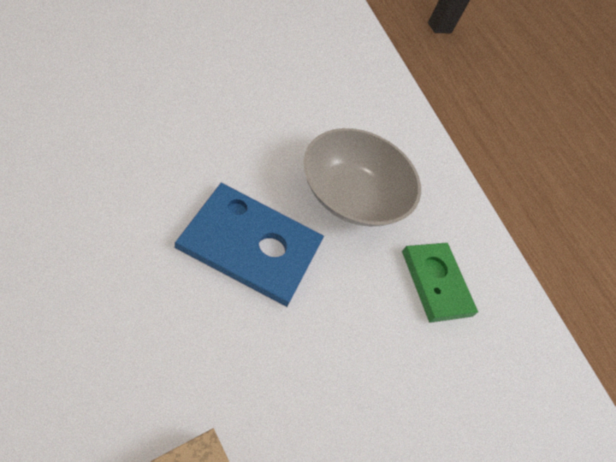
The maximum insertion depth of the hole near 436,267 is 0.005m.
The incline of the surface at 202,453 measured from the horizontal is 0 degrees.
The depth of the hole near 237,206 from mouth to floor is 0.006m.
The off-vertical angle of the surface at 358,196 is 90 degrees.
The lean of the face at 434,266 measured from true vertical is 89 degrees.
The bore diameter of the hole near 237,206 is 0.015m.
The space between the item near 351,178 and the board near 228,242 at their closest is 0.018m.
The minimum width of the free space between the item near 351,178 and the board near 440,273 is 0.022m.
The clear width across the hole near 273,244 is 0.022m.
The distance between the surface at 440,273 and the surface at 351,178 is 0.114m.
